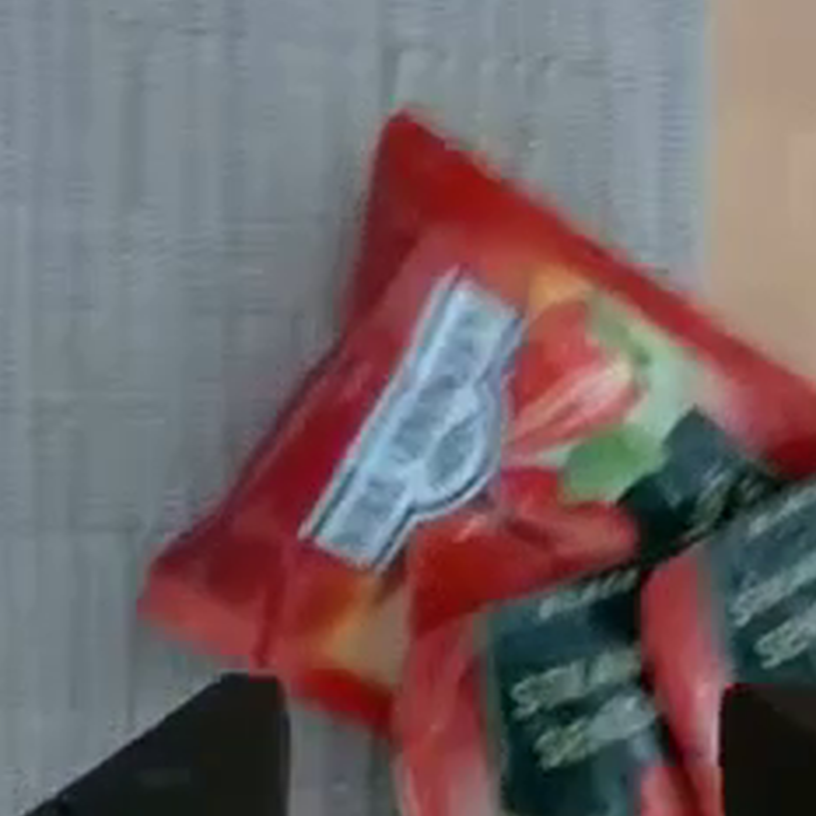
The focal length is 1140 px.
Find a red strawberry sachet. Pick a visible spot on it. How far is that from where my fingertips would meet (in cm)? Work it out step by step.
Where the fingertips would meet: at (503, 702), depth ≈ 10.9 cm
Red strawberry sachet: at (534, 425), depth ≈ 12.8 cm
Forward = object depth - fingertip depth = 12.8 - 10.9 = 1.9 cm
Right of the fingertips ≈ 0.5 cm
Down from the fingertips ≈ -2.8 cm
Distance = √(forward² + right² + down²) = √(1.9² + 0.5² + (-2.8)²) = 3.4 cm
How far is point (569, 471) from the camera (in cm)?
13.0
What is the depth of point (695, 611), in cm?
13.0
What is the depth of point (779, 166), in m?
0.148
